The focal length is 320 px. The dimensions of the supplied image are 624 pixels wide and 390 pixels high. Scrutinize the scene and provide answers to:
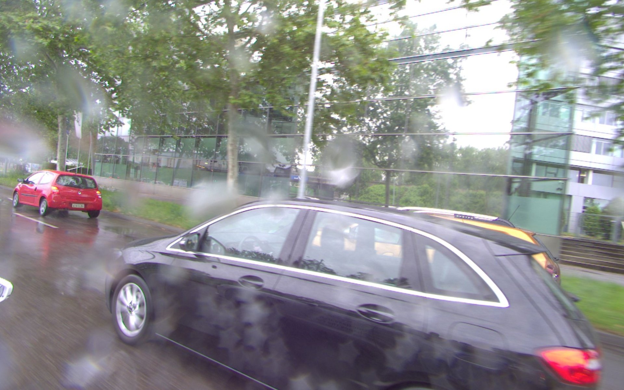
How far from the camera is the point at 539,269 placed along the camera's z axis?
1.67 meters

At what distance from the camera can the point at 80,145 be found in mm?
56241

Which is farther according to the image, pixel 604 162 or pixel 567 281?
pixel 604 162

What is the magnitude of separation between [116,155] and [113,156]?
2.98ft

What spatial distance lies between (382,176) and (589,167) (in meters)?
37.0

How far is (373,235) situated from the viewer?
6.98 ft

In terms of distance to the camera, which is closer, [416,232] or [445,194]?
[416,232]

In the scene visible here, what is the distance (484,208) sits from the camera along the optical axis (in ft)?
51.6

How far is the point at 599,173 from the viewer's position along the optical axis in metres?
41.5

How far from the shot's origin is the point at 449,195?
1660 cm

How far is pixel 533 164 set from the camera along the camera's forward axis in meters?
14.8

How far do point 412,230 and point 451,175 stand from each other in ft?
52.6

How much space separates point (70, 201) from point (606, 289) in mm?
15745

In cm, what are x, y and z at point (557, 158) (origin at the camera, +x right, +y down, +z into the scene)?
(1091, -192, 1430)

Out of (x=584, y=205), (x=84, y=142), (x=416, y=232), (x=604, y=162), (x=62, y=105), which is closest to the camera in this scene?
(x=416, y=232)

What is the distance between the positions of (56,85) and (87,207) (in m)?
13.4

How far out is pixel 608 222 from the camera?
59.1 feet

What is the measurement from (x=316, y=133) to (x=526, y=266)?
36.9 feet

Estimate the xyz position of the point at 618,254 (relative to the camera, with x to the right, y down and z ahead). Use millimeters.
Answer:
(13011, 2099, 13686)

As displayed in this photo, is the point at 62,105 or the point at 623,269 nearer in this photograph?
the point at 623,269

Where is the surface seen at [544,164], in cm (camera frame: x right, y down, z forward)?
(1047, -170, 1452)

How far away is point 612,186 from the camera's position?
135 feet

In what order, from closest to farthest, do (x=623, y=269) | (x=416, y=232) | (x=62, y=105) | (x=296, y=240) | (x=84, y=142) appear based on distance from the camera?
(x=416, y=232), (x=296, y=240), (x=623, y=269), (x=62, y=105), (x=84, y=142)
